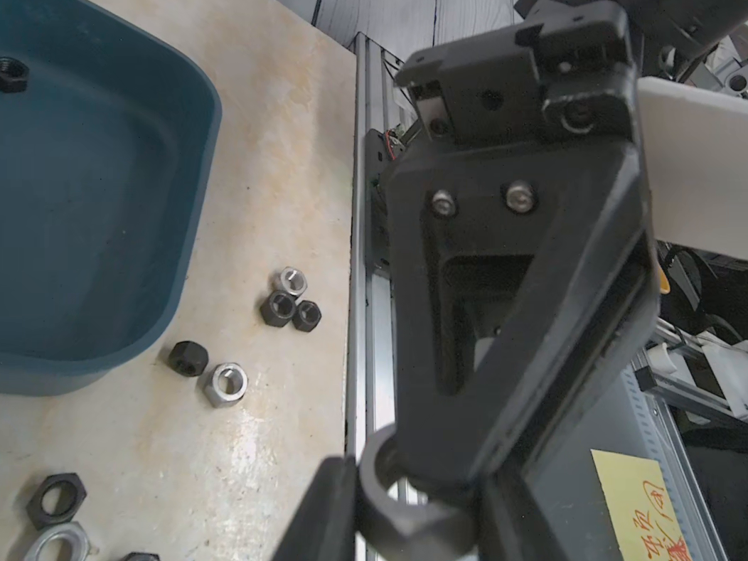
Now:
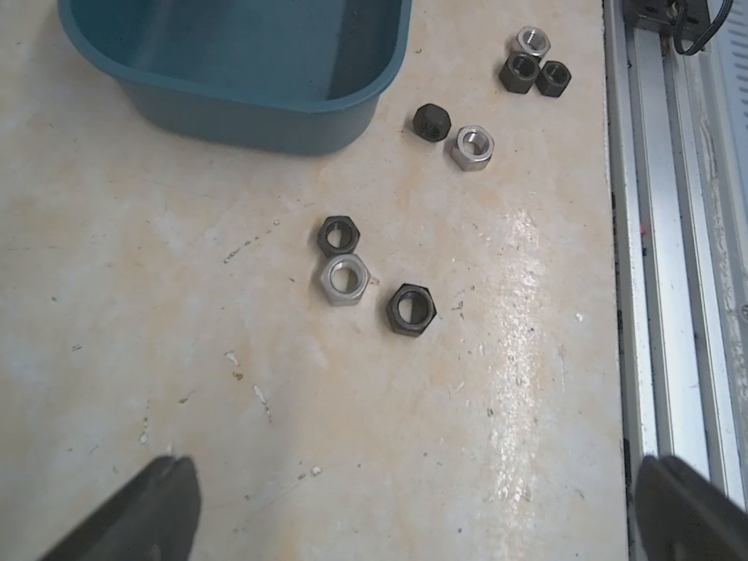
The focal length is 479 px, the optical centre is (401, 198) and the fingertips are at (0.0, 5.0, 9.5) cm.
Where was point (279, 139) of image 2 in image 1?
[0, 381]
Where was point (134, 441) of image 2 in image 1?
out of view
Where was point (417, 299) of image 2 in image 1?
out of view
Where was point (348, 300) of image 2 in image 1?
out of view
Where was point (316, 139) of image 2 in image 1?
[52, 382]
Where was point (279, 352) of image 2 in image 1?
out of view
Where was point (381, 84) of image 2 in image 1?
[141, 346]
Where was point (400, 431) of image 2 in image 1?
out of view
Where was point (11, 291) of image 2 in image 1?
out of view
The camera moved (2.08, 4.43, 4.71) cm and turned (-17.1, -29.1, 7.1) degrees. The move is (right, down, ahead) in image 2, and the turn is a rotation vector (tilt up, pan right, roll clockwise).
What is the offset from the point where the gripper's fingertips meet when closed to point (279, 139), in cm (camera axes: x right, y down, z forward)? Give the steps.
In image 1: (0, 381)
Lens distortion: small, but non-square pixels can throw off triangulation
Depth: about 25.2 cm
Right of the camera: about -6.5 cm
Down from the camera: about -2.9 cm
Offset = (right, down, depth) - fingertips = (-6.5, -2.9, 25.2) - (0.0, 5.0, 9.5) = (-6.5, -7.9, 15.7) cm
If I closed now, would that point be between the fingertips? no
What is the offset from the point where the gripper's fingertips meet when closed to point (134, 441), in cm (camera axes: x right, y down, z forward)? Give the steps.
In image 1: out of view, so can't triangulate
Depth: about 21.1 cm
Right of the camera: about -11.9 cm
Down from the camera: about 10.0 cm
Offset = (right, down, depth) - fingertips = (-11.9, 10.0, 21.1) - (0.0, 5.0, 9.5) = (-11.9, 5.0, 11.6) cm
If I closed now, would that point be between the fingertips? no
